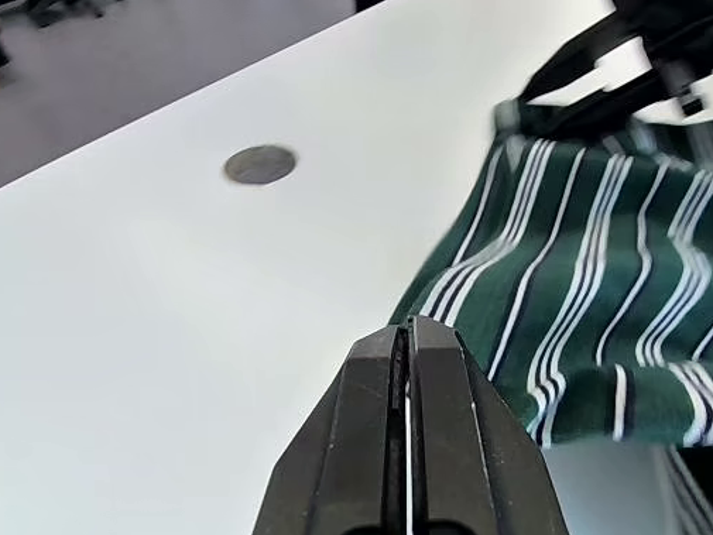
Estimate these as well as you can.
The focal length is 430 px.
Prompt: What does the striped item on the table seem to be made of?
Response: It seems to be made of soft woven or knitted fabric.

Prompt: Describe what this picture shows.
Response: A dark gripper is close to a green cloth with white and dark stripes on a white table, with a round grey disc set in the tabletop and another dark mechanical part at the upper right that seems to be touching the cloth.

Prompt: Please tell me the depth of the small round grey disc at (261, 164) as seen from the camera. Report lengths in inches.
Response: around 15.4 in

Prompt: Which one is less deep in the scene, the spot at pixel (340, 398) or the spot at pixel (603, 134)?
Response: the spot at pixel (340, 398)

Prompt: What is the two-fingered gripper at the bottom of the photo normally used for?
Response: It is normally used for grasping and moving objects.

